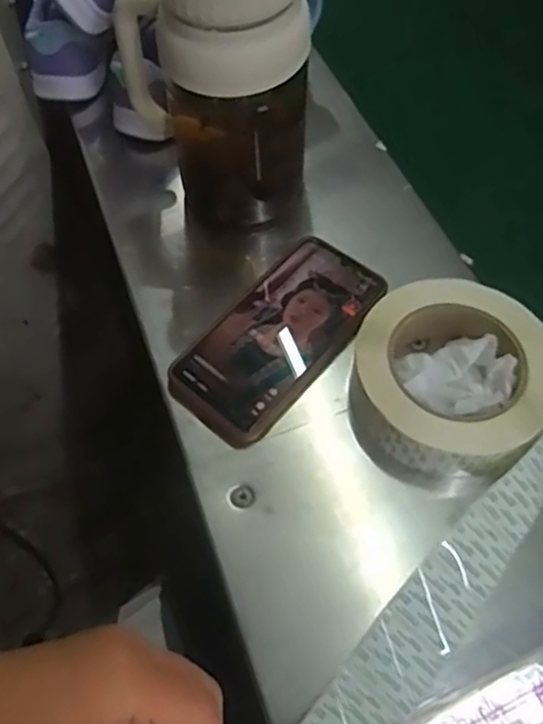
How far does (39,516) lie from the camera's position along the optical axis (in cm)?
111.6

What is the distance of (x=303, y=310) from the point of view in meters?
0.463

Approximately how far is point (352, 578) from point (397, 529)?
0.039 metres

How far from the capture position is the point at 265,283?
469mm

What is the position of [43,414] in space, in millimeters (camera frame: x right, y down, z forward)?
(-366, 82, 1012)

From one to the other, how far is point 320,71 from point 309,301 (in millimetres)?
285

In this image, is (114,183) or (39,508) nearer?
(114,183)

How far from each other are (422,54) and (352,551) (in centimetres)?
51.8

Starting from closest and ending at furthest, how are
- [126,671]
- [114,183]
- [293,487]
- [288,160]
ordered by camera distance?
[126,671] < [293,487] < [288,160] < [114,183]

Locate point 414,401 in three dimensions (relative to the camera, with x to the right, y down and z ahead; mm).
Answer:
(84, 22, 403)

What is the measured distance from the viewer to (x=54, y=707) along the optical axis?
0.245m

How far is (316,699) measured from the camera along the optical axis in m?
0.353

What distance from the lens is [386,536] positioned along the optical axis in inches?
15.61

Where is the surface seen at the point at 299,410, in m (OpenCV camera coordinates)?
(0.016, 0.030, 0.436)

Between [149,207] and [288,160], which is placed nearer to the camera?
[288,160]

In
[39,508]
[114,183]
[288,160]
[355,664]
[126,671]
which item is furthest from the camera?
[39,508]

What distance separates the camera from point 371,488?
1.350 ft

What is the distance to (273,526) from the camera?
401 millimetres

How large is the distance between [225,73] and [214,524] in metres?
0.274

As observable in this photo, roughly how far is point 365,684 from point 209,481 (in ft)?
0.457

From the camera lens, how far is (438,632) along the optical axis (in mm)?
375

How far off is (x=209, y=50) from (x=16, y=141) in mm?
364
